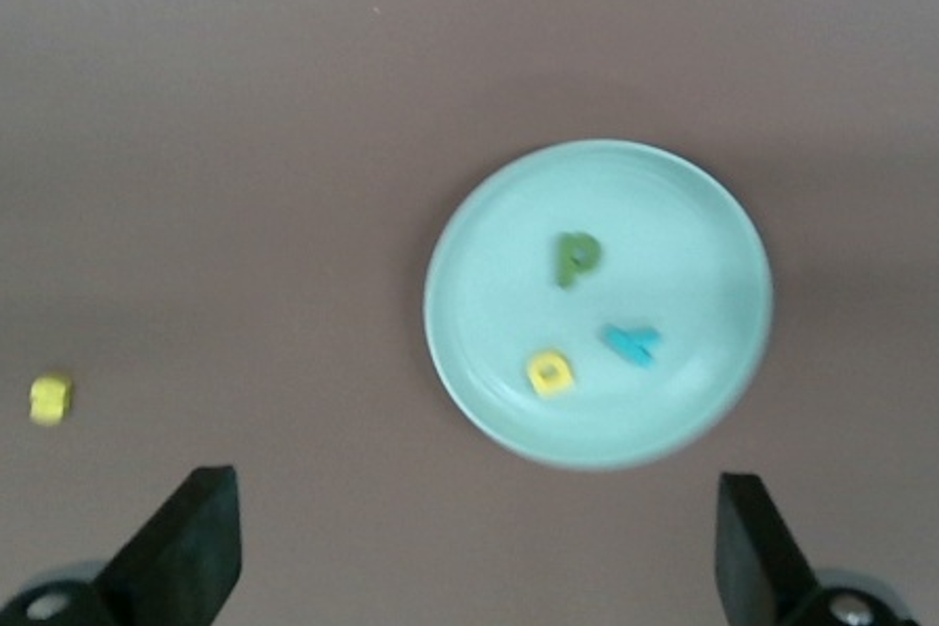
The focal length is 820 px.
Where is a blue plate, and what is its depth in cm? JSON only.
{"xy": [601, 276], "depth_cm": 48.2}
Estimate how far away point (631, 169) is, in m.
0.463
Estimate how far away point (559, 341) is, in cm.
49.1
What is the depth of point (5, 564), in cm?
51.0
